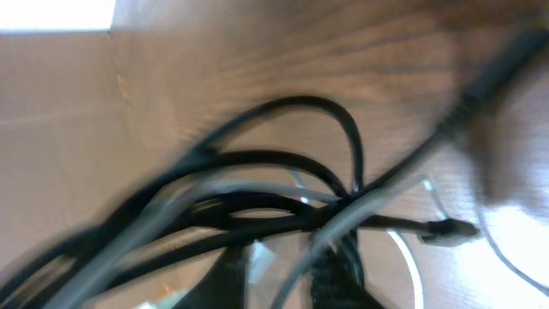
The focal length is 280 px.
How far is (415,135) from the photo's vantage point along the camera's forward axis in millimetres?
155

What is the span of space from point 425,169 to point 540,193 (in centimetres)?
4.8

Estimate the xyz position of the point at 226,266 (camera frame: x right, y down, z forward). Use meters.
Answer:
(-0.012, 0.030, 0.073)

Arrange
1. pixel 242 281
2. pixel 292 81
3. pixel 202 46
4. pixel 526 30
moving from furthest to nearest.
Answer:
pixel 202 46, pixel 292 81, pixel 526 30, pixel 242 281

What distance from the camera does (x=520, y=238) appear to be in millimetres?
129

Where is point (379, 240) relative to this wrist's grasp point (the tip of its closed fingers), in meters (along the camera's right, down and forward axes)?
(0.077, 0.027, 0.103)

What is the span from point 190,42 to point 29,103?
0.606 metres

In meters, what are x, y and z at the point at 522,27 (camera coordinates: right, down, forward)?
(0.099, -0.050, 0.109)

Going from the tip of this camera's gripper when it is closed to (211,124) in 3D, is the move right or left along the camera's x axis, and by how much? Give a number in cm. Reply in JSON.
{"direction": "left", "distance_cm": 8.1}

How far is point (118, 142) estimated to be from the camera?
80.1cm

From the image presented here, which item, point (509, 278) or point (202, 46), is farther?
point (202, 46)

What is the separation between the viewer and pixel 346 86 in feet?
0.603

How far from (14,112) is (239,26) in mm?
736

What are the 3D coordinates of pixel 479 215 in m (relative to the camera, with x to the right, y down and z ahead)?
(0.105, 0.032, 0.140)

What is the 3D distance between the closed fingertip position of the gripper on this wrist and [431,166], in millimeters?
109

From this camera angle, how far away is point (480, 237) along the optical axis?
5.61 inches

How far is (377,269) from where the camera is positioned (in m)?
0.206

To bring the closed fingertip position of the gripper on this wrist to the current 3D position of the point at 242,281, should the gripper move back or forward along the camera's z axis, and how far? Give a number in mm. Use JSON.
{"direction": "back", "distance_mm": 20}

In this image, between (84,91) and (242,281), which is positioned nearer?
(242,281)

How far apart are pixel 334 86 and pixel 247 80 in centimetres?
11.2

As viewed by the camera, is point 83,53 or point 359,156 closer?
point 359,156

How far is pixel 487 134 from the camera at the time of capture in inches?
5.03

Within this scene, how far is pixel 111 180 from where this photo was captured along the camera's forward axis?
79.1cm

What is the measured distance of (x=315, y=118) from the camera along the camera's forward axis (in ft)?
0.706

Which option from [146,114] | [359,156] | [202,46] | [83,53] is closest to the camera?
[359,156]

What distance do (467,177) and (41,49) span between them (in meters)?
0.933

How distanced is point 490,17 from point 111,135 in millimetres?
871
